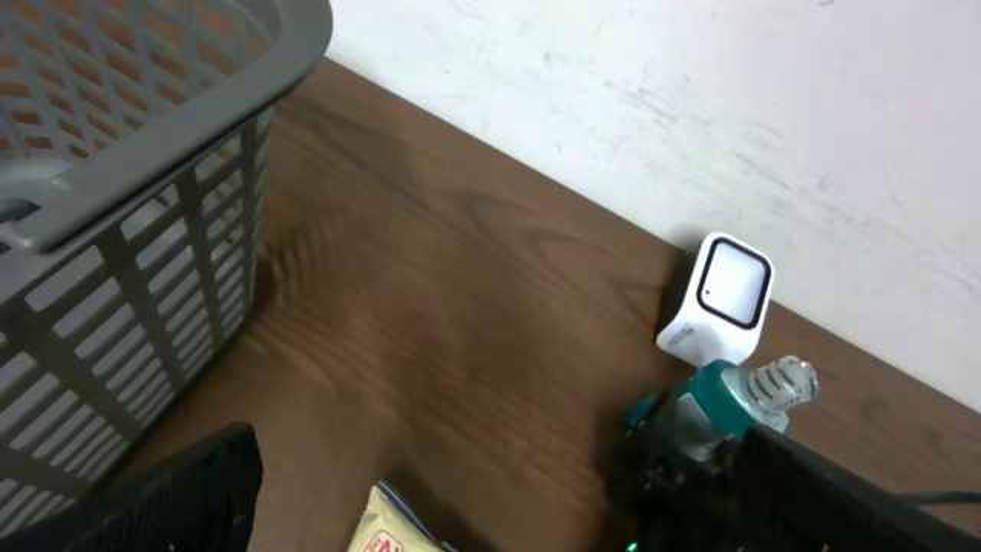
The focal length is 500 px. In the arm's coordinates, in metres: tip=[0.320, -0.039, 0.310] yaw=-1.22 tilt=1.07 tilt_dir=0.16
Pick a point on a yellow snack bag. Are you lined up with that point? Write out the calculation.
Yellow snack bag: pixel (390, 531)
Spot straight below the gripper: below the picture
Error right in the picture: about 0.024 m
Error up in the picture: about 0.015 m
Picture right, in the arm's axes = (cos(yaw), sin(yaw)) = (cos(-1.22), sin(-1.22)) = (0.344, -0.939)
Picture up, in the arm's axes = (-sin(yaw), cos(yaw)) = (0.939, 0.344)
Move = error right * picture right + error up * picture up = 0.024 * (0.344, -0.939) + 0.015 * (0.939, 0.344) = (0.022, -0.017) m
Goal = tip + move = (0.320, -0.039) + (0.022, -0.017) = (0.342, -0.056) m
Distance to move = sqrt(0.022^2 + (-0.017)^2) = 0.028 m
Lined up (within 0.02 m)? 0.028 >= 0.02, so no
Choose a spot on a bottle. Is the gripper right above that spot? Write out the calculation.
Bottle: pixel (730, 399)
Spot straight below the gripper: below the picture
Error right in the picture: about 0.247 m
Error up in the picture: about 0.101 m
Picture right, in the arm's axes = (cos(yaw), sin(yaw)) = (cos(-1.22), sin(-1.22)) = (0.344, -0.939)
Picture up, in the arm's axes = (-sin(yaw), cos(yaw)) = (0.939, 0.344)
Move = error right * picture right + error up * picture up = 0.247 * (0.344, -0.939) + 0.101 * (0.939, 0.344) = (0.180, -0.197) m
Goal = tip + move = (0.320, -0.039) + (0.180, -0.197) = (0.500, -0.236) m
Distance to move = sqrt(0.180^2 + (-0.197)^2) = 0.267 m
Lined up (within 0.02 m)? 0.267 >= 0.02, so no
